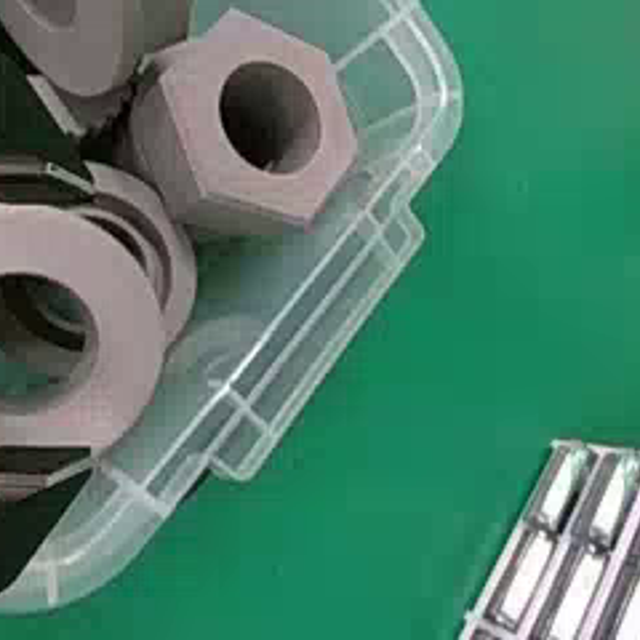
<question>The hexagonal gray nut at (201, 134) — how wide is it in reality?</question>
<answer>9.3 centimetres.</answer>
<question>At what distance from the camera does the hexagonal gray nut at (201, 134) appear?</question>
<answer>23.8 centimetres.</answer>
